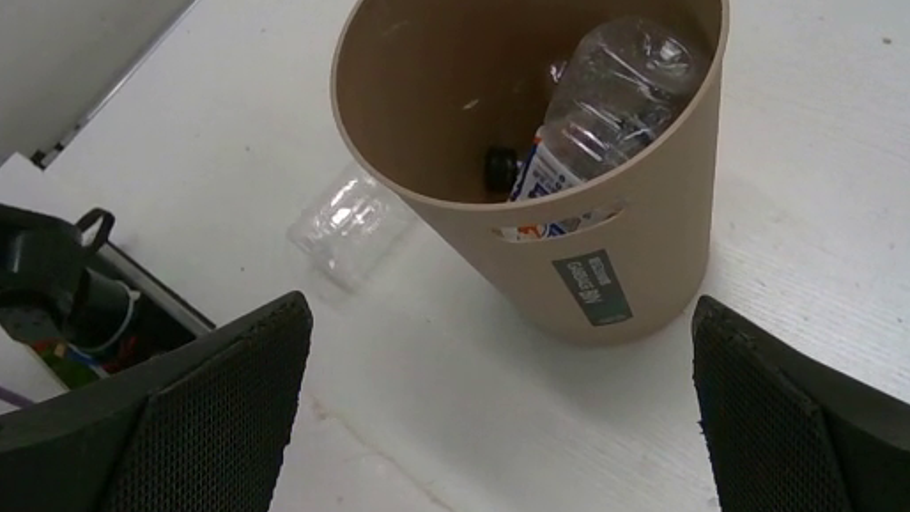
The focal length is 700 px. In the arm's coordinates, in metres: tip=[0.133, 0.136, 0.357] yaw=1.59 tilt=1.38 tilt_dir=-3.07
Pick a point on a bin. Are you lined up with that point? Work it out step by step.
Bin: pixel (491, 261)
Spot straight below the gripper: (663, 504)
Gap right in the image ≈ -0.062 m
Gap up in the image ≈ 0.100 m
Image right, in the arm's axes = (cos(yaw), sin(yaw)) = (cos(1.59), sin(1.59)) = (-0.019, 1.000)
Image up, in the arm's axes = (-sin(yaw), cos(yaw)) = (-1.000, -0.019)
Move = gap right * image right + gap up * image up = -0.062 * (-0.019, 1.000) + 0.100 * (-1.000, -0.019) = (-0.099, -0.064) m
Goal = tip + move = (0.133, 0.136) + (-0.099, -0.064) = (0.034, 0.072) m
Length of the move = sqrt((-0.099)^2 + (-0.064)^2) = 0.118 m
Lined up (within 0.02 m)? 0.118 >= 0.02, so no
